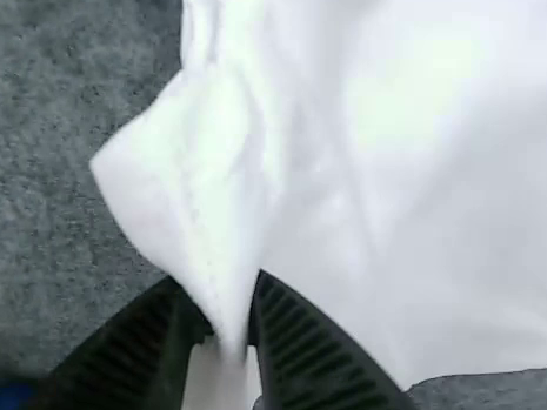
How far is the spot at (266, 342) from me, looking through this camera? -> 0.106 m
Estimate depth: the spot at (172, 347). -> 0.104 m
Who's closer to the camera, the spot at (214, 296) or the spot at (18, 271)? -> the spot at (214, 296)
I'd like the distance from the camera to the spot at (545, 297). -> 0.199 m
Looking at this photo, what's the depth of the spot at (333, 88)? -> 0.160 m
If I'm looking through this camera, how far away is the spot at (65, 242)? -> 0.184 m
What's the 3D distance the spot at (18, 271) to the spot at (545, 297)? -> 0.190 m
